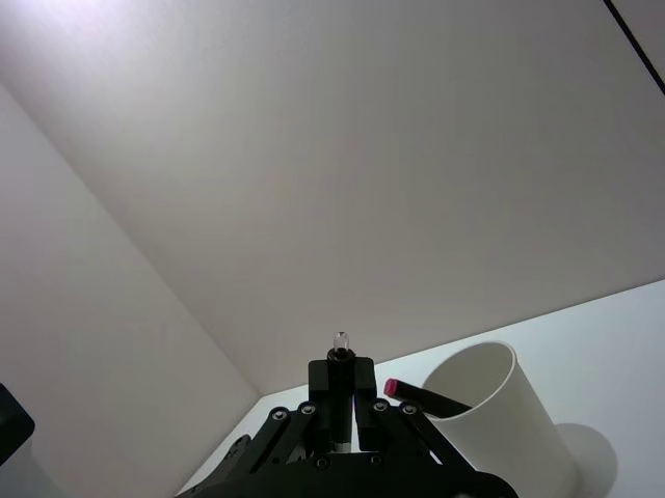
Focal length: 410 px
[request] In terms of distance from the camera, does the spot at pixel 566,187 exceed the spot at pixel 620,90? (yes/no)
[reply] yes
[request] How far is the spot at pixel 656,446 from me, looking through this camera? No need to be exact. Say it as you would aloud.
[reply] thirty centimetres
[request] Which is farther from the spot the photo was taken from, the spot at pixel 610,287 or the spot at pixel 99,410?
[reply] the spot at pixel 99,410
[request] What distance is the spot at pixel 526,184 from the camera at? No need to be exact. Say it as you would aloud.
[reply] forty-seven centimetres
